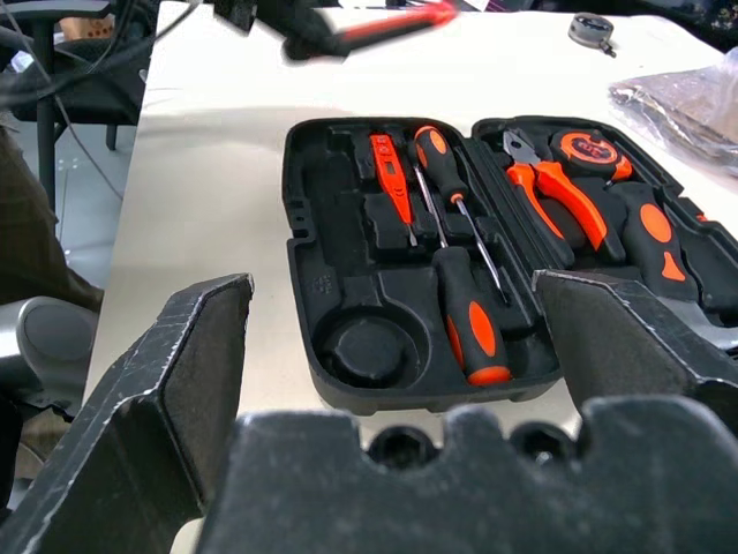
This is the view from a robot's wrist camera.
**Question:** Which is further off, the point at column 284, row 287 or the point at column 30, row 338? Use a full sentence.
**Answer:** Comparing the point at column 30, row 338 and the point at column 284, row 287, the more distant object is the point at column 30, row 338.

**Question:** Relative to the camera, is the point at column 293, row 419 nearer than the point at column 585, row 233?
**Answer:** yep

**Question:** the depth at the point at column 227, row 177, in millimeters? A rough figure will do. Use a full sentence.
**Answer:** The distance from the camera to the point at column 227, row 177 is 329 mm.

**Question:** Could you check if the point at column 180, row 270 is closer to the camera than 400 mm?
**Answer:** yep

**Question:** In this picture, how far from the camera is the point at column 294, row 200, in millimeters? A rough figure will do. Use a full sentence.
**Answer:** The picture puts the point at column 294, row 200 at a depth of 275 mm.

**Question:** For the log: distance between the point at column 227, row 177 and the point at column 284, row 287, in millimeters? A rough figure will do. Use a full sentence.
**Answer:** The point at column 227, row 177 and the point at column 284, row 287 sit about 114 mm from each other.

